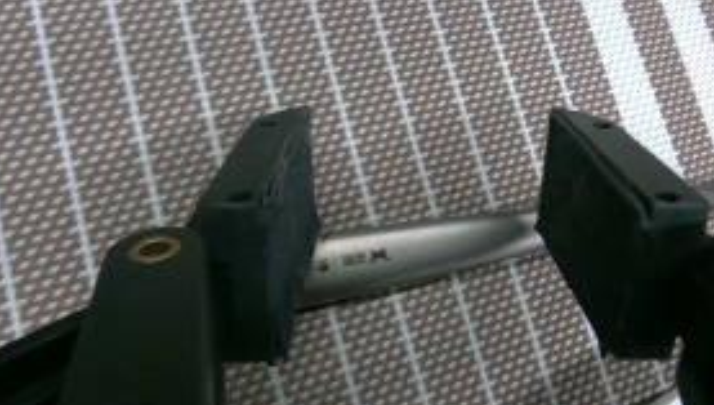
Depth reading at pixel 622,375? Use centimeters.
It's 11.6cm away.
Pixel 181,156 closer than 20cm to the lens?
yes
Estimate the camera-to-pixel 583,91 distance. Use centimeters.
It's roughly 12.4cm from the lens.
